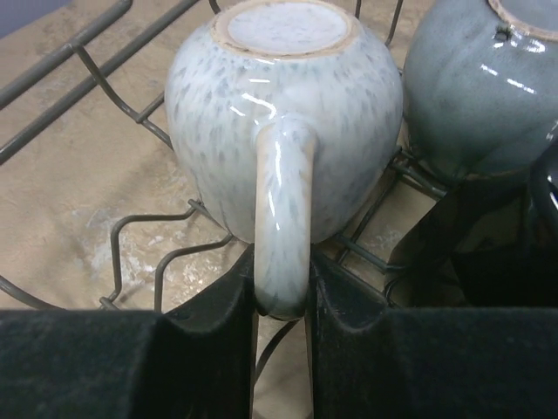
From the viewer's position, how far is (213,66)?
0.111 metres

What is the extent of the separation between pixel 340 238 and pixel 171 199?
10.5 cm

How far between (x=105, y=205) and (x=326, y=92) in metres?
0.165

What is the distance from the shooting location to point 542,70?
0.123m

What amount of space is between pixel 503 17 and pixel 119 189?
0.214m

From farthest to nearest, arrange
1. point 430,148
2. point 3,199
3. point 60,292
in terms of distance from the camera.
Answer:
point 3,199, point 60,292, point 430,148

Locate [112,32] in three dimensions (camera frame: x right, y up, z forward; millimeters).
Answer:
(-140, 147, 275)

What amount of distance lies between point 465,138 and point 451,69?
0.095 ft

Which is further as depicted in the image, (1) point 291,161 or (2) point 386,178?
(2) point 386,178

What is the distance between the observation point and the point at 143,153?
0.225 metres

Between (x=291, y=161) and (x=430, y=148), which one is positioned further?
(x=430, y=148)

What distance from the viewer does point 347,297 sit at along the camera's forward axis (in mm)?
88

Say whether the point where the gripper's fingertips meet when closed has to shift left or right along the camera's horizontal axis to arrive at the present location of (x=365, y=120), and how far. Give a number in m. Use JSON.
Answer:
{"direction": "right", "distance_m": 0.028}

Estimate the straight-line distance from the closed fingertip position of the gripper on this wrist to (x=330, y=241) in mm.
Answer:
51

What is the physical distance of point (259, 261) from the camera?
0.315ft

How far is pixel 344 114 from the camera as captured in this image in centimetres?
10.8

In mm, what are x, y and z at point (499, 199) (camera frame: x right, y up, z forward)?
(55, 4, 87)

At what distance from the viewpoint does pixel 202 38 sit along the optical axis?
0.118 m

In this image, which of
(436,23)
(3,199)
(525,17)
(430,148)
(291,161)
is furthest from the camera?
(3,199)

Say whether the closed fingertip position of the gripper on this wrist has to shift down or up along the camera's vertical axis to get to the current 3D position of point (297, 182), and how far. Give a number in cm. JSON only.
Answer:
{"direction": "up", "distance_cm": 2.5}

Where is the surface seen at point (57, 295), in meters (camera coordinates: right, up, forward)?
(-0.127, -0.045, 0.189)

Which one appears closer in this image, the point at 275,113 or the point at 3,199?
the point at 275,113

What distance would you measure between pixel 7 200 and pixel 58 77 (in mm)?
104

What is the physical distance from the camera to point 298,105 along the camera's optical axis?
0.343 feet

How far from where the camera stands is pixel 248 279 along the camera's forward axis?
0.337 feet

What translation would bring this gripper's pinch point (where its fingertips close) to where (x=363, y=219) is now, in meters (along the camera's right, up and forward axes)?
(0.046, 0.013, 0.046)

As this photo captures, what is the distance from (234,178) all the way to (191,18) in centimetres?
22.8
